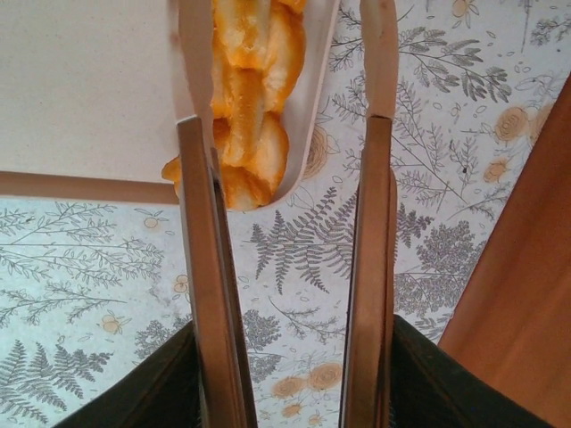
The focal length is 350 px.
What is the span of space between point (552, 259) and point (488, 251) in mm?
53

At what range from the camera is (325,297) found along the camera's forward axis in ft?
1.00

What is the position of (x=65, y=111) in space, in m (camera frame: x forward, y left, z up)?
(0.191, 0.123, 0.058)

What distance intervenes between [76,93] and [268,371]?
275 mm

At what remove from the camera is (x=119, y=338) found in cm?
26.9

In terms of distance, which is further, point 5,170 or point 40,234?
point 40,234

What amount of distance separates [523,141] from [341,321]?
22.0 cm

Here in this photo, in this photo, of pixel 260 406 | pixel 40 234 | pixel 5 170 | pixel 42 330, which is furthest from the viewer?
pixel 260 406

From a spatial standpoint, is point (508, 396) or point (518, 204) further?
point (508, 396)

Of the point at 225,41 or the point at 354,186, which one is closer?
the point at 225,41

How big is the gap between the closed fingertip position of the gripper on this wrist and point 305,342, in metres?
0.24

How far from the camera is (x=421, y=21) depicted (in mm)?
222

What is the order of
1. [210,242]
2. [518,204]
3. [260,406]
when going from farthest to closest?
[260,406] → [518,204] → [210,242]

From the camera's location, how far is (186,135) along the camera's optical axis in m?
0.09

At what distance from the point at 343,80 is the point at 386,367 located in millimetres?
191

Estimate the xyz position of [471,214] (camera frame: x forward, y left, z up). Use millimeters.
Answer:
(307, -164, 3)

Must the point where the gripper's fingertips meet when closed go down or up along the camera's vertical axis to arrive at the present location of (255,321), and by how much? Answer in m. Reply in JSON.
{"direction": "down", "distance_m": 0.057}

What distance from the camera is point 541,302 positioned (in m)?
0.33

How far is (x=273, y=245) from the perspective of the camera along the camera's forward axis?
10.56 inches

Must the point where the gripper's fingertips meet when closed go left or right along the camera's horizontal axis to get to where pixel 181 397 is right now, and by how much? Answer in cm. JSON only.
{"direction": "left", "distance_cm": 2.5}

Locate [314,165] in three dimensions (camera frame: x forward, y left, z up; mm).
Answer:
(247, -20, 37)

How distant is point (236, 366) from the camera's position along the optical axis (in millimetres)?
78

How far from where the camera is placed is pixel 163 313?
0.884 feet

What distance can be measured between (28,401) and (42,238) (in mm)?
151

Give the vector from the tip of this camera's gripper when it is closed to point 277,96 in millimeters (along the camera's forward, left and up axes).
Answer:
(98, 7, 99)

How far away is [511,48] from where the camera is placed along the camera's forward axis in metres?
0.25

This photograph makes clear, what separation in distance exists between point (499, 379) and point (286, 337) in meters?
0.24
